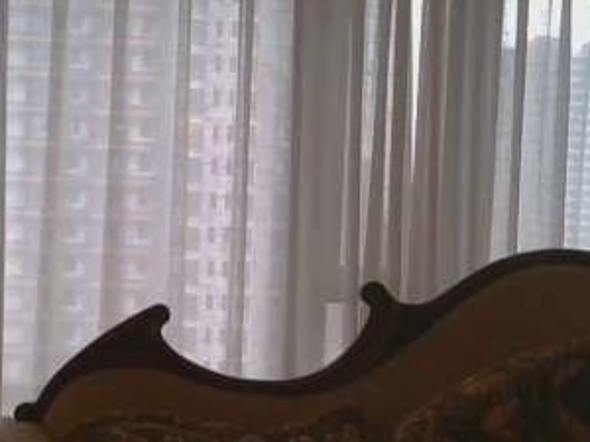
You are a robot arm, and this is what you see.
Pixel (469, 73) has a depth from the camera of two hundred seventy-one centimetres.
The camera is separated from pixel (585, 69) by two hundred seventy-seven centimetres.
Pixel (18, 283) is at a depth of two hundred forty-one centimetres.
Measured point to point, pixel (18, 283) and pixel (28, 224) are nineteen centimetres apart.
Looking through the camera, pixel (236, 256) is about two hundred fifty-one centimetres away.
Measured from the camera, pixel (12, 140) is two hundred forty-four centimetres away.
